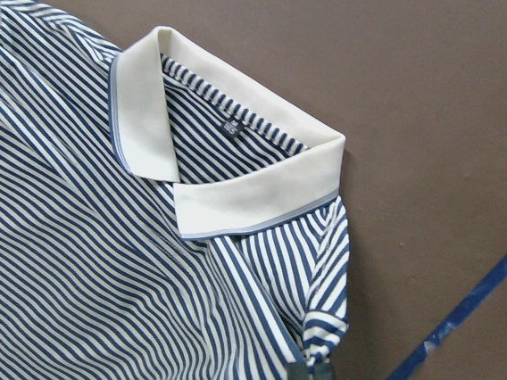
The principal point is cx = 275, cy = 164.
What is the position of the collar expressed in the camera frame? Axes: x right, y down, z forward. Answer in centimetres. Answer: (-1.5, 2.5, 27.5)
